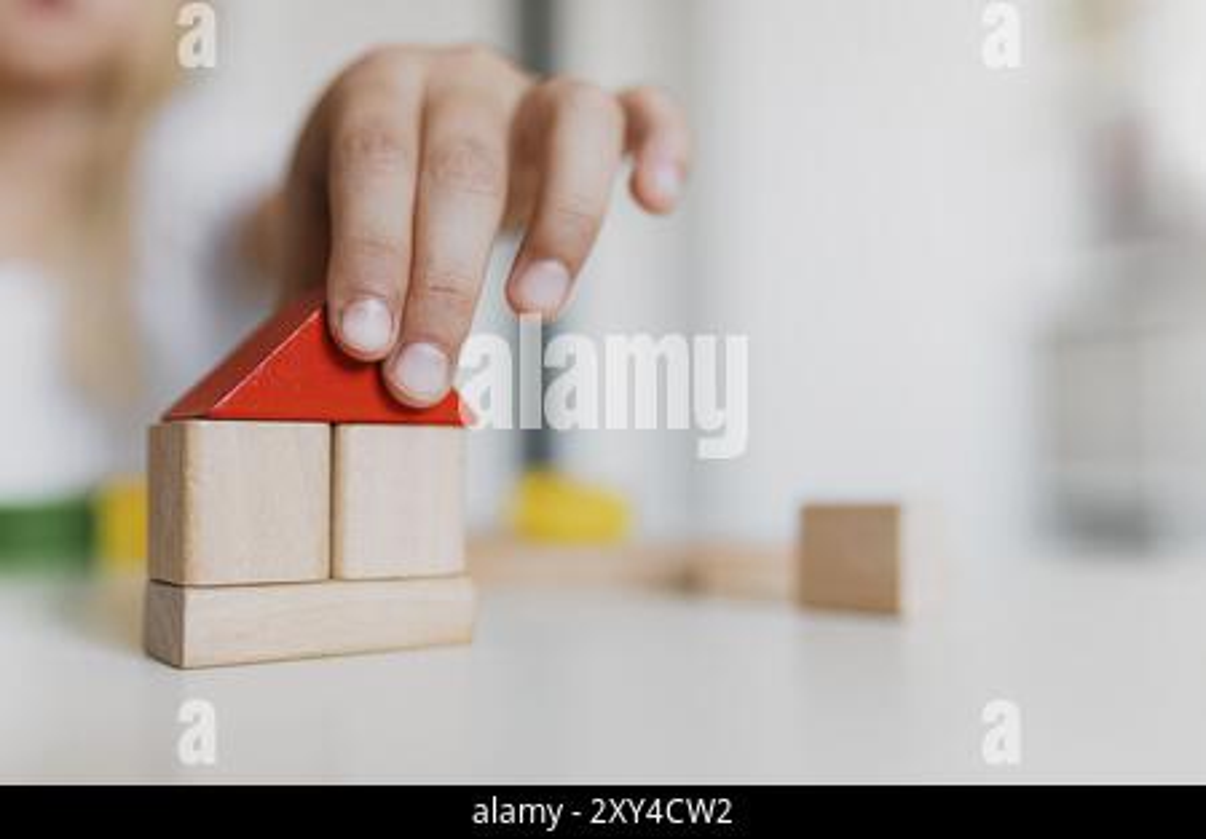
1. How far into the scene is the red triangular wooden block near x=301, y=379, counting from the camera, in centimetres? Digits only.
29.6
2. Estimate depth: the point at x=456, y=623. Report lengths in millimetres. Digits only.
315
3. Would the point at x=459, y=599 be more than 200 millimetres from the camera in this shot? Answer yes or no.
yes
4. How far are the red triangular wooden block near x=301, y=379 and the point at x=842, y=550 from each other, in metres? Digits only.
0.143
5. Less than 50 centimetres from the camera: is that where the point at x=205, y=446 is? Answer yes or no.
yes
